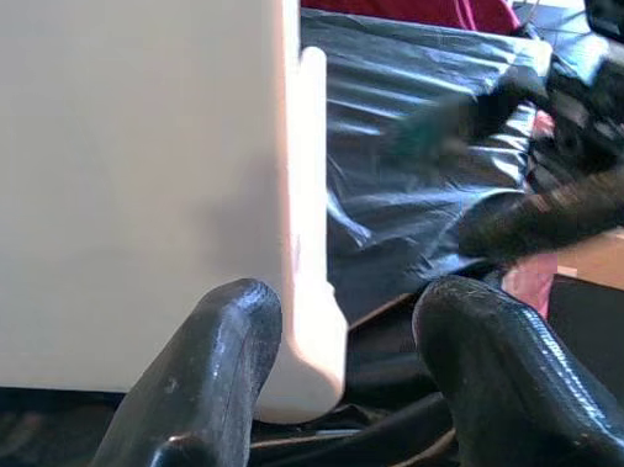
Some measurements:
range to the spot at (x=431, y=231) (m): 0.304
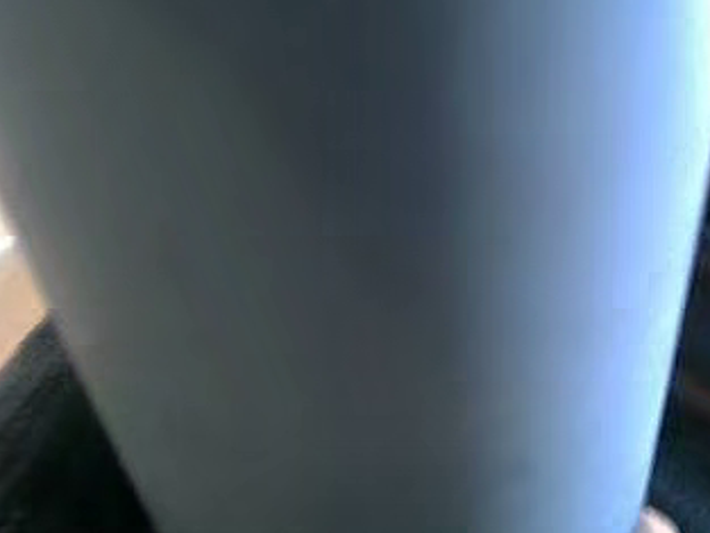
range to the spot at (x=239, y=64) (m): 0.048
